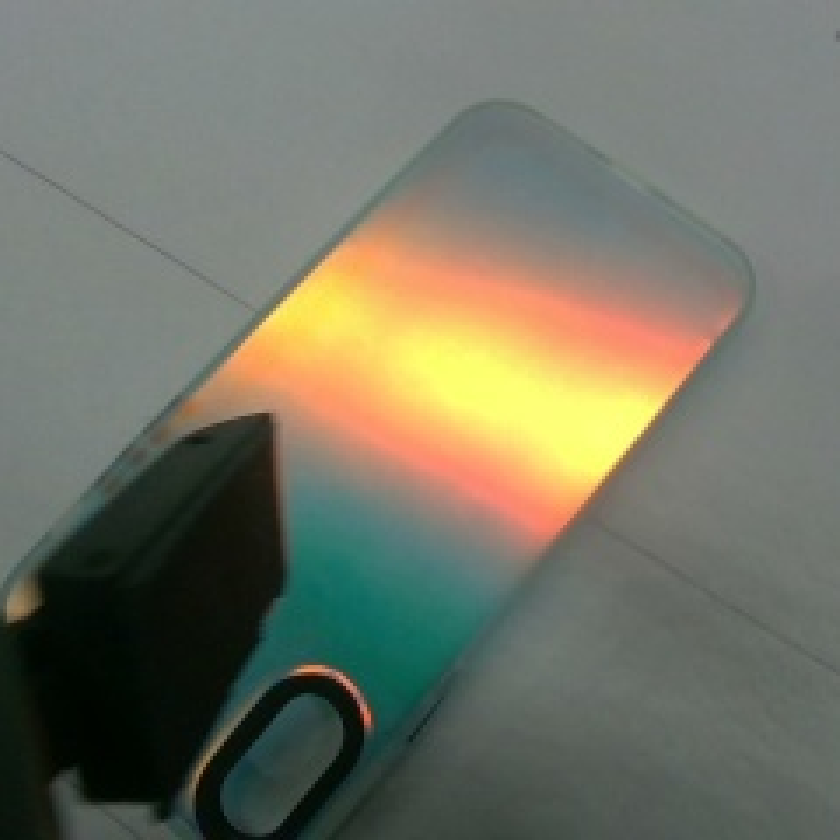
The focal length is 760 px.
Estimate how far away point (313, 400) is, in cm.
15.5
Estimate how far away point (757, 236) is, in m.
0.163
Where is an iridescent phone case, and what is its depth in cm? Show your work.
Pixel: (481, 341)
Endpoints: (242, 342), (513, 590)
Size in pixels = √((513 − 242)² + (590 − 342)²) = 367 px
Actual size ≈ 7.6 cm
Depth = focal length × actual size ÷ size in pixels = 760 × 7.6 ÷ 367 = 15.7 cm
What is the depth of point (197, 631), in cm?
7.4
